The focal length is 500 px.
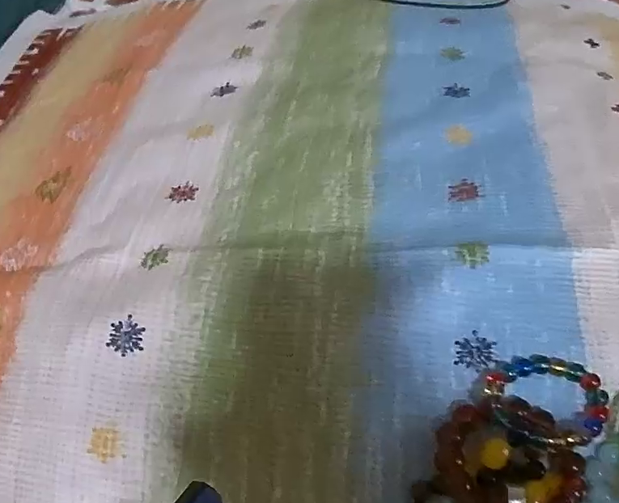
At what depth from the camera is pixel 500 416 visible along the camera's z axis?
20.5 cm

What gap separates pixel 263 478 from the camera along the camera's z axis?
0.209 metres

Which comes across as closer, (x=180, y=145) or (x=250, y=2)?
(x=180, y=145)

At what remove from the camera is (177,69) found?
1.469ft

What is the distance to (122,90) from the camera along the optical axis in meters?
0.443

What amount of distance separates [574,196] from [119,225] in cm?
30.3

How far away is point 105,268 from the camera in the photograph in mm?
302

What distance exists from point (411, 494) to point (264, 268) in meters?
0.148

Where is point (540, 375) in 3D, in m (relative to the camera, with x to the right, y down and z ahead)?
(0.114, 0.060, 0.222)

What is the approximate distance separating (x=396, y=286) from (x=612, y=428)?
13.6 cm

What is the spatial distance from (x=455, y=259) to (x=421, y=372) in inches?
2.85

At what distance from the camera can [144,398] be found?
0.242m

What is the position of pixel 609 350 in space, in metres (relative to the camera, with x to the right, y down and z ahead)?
(0.156, 0.048, 0.222)

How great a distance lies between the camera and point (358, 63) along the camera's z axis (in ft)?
1.354

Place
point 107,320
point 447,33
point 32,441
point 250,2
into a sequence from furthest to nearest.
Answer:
point 250,2 → point 447,33 → point 107,320 → point 32,441

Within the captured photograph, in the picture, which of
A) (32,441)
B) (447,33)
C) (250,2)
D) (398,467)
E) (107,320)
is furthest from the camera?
(250,2)

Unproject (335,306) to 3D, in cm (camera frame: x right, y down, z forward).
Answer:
(1.4, 2.9, 26.3)

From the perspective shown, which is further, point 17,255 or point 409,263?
point 17,255

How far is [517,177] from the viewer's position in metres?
0.308

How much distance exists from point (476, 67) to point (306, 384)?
313 millimetres

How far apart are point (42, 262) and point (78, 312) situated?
6.6cm

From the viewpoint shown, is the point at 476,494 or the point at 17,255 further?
the point at 17,255

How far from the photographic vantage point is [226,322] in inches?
10.43
